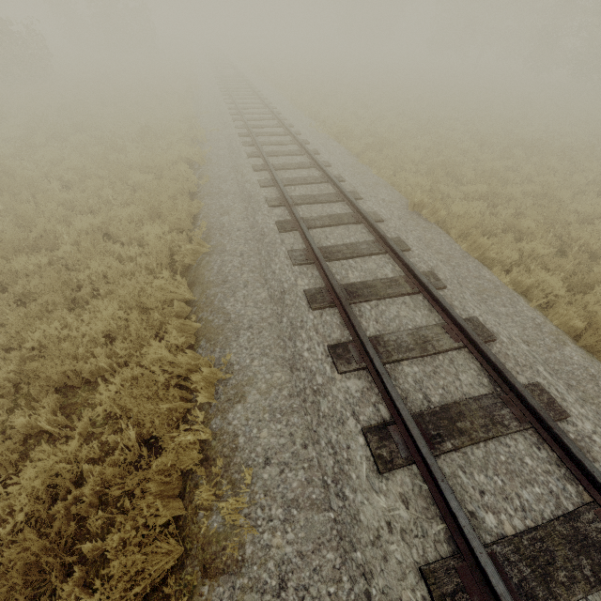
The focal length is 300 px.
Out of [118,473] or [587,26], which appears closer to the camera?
[118,473]

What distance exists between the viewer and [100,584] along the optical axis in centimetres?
272

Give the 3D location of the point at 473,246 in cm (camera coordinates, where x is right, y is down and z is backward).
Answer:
(380, -119, -660)

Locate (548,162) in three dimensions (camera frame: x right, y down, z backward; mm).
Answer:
(9299, -5150, -11250)

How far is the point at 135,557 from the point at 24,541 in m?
1.23

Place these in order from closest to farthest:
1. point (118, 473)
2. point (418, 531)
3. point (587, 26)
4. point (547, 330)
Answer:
point (418, 531)
point (118, 473)
point (547, 330)
point (587, 26)

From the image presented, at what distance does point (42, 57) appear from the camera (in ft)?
64.8

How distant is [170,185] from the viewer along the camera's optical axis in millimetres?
8211

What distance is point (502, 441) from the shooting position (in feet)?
11.1

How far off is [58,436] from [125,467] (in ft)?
3.82

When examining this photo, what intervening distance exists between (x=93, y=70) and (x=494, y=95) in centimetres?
3086

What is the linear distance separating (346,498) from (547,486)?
2.06 metres

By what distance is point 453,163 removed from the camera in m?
10.3

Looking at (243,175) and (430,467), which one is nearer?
(430,467)

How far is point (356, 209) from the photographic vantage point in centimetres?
724

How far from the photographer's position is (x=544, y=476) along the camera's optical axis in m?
3.13

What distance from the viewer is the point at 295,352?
4.30 m

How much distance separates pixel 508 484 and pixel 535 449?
59cm

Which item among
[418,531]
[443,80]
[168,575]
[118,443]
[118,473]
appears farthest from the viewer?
[443,80]

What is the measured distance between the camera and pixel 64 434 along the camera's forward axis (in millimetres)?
3906

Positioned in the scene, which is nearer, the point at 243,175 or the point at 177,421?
the point at 177,421
